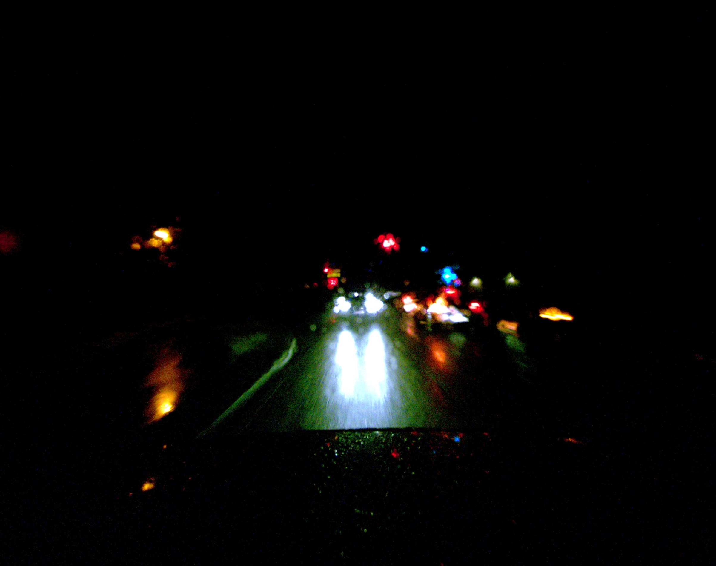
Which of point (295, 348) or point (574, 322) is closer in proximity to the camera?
point (574, 322)

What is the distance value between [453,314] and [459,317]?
21 cm

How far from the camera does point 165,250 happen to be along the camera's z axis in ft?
244

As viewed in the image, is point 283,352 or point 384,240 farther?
point 384,240

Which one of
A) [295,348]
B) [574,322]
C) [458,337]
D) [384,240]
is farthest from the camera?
[384,240]

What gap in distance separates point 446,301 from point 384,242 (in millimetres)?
18037

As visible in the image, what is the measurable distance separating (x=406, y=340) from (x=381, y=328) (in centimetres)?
289

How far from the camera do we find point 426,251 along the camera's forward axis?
26914 millimetres

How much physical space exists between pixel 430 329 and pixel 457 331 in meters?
0.94

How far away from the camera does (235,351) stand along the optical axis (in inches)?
285

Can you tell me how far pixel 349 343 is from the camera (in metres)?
8.55

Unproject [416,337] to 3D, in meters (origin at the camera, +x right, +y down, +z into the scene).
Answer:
(2.01, 1.84, 9.22)

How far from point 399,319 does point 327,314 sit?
243 inches

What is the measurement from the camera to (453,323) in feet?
29.5

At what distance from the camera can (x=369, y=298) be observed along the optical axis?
14245 millimetres

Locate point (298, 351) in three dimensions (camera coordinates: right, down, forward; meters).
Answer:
(-1.69, 1.96, 7.78)

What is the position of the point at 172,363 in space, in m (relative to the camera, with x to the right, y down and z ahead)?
(-4.42, 1.91, 6.46)

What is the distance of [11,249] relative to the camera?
1939 centimetres

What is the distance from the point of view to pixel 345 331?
1129 centimetres

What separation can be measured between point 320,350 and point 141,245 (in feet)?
281

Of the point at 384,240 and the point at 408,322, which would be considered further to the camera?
the point at 384,240

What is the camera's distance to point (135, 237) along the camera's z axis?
228 feet

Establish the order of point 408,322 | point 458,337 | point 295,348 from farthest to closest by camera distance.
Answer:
point 408,322 → point 458,337 → point 295,348
